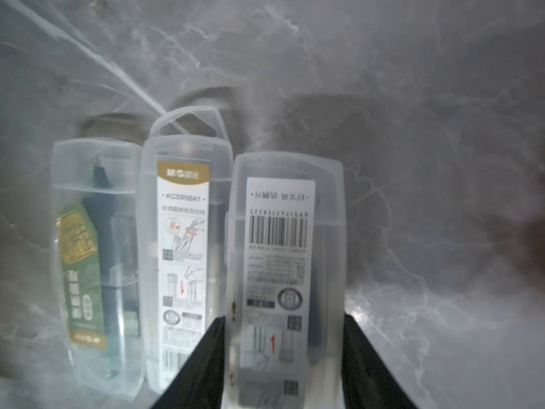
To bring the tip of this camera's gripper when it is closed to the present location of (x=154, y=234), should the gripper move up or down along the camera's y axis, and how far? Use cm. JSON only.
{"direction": "up", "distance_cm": 3.5}

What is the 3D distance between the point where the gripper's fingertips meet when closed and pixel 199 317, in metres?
0.042

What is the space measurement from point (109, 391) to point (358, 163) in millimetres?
179

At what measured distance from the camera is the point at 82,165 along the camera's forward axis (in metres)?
0.112

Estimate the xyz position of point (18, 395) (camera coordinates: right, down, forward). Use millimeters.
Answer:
(-179, 125, 168)

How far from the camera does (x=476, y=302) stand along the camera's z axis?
0.109 metres

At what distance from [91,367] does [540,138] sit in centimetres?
24.3

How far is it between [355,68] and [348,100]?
13 mm

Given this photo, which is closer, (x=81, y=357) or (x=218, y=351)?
(x=218, y=351)

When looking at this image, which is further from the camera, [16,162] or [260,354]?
[16,162]

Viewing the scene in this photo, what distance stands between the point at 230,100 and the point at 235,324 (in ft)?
0.305

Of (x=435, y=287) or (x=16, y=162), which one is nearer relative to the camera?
(x=435, y=287)

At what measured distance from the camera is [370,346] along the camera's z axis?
7.1 centimetres

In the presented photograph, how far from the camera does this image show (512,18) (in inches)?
3.51

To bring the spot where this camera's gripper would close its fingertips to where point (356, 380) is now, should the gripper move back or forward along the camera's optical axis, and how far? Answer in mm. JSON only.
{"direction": "back", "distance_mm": 31}

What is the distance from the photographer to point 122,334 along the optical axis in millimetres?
124

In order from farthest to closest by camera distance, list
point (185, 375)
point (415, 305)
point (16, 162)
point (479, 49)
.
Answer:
point (16, 162), point (415, 305), point (479, 49), point (185, 375)

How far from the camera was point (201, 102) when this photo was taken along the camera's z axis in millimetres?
114

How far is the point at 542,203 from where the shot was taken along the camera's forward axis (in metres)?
0.098

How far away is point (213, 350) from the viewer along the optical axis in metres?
0.071

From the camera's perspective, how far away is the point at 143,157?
106mm

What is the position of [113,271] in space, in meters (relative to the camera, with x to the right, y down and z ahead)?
(-0.081, 0.031, 0.118)

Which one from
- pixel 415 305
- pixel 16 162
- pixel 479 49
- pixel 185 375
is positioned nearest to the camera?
pixel 185 375

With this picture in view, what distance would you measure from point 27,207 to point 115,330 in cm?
9.1

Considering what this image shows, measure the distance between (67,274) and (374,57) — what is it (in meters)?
0.179

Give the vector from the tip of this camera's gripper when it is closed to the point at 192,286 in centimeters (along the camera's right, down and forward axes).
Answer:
(-4.0, -1.2, 1.5)

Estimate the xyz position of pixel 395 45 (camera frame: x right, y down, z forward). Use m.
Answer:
(0.053, -0.065, 0.097)
